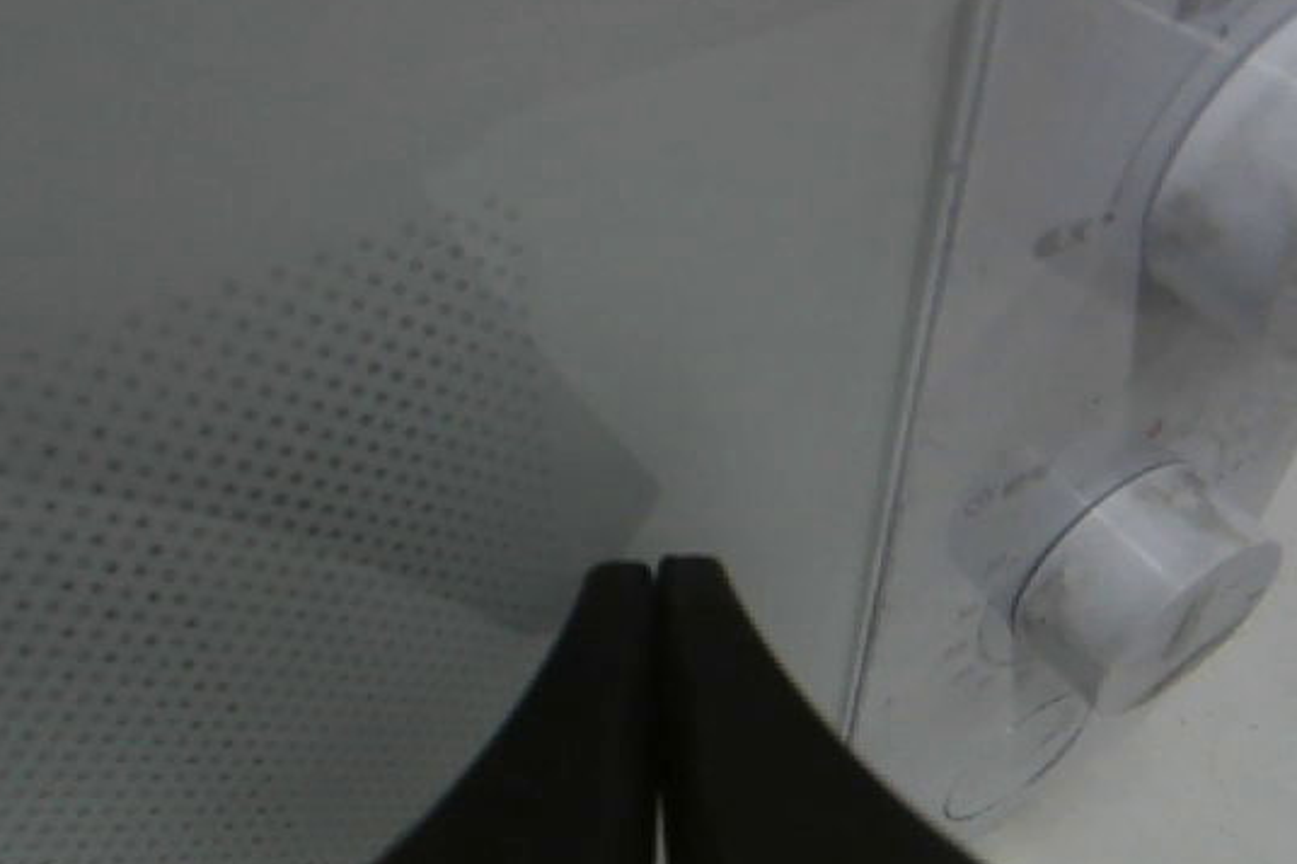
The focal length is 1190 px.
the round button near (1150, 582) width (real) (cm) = 3.4
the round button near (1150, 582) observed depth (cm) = 16.7
